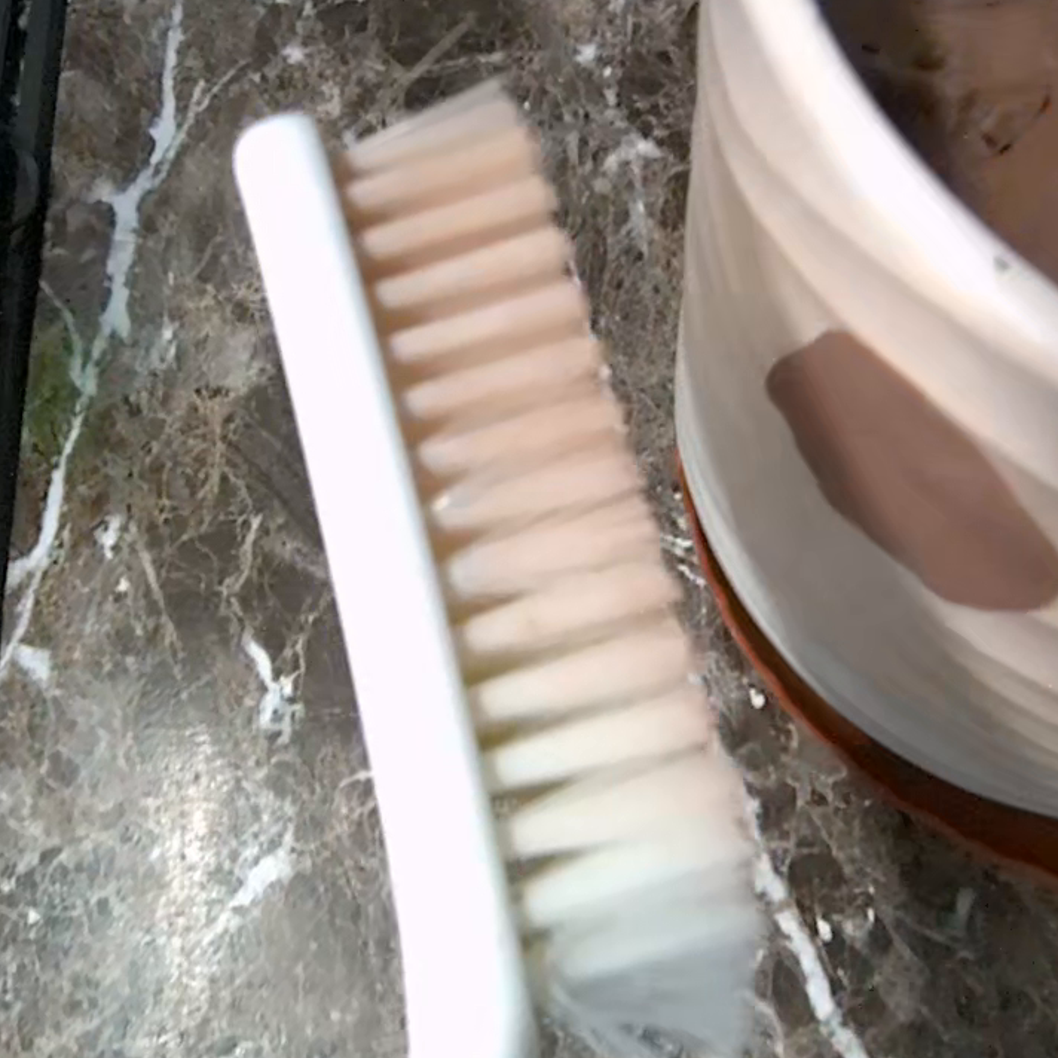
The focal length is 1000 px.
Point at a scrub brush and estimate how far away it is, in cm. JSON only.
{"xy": [464, 676], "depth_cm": 8.7}
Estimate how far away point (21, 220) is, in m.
0.351
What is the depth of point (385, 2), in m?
0.365
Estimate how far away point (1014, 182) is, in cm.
17.3
